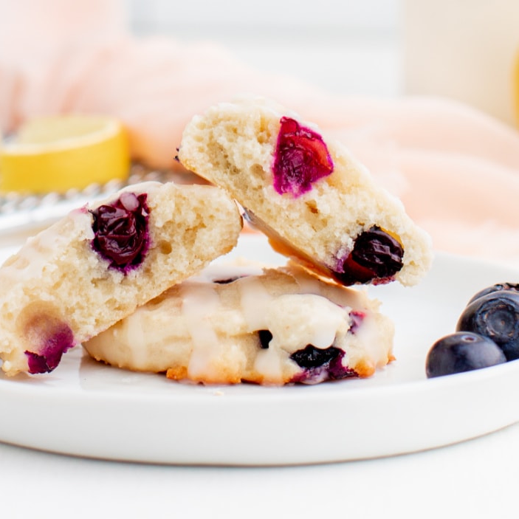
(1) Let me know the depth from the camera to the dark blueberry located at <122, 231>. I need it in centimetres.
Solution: Around 33.7 centimetres.
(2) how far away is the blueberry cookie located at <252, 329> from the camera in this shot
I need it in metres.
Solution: The blueberry cookie located at <252, 329> sits about 0.329 metres away.
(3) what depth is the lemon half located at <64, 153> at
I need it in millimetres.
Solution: 521 millimetres.
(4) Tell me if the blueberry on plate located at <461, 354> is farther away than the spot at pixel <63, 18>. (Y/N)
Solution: N
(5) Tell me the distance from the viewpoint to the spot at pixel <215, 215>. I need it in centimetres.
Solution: About 34.0 centimetres from the camera.
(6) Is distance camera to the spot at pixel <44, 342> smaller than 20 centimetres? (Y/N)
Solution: N
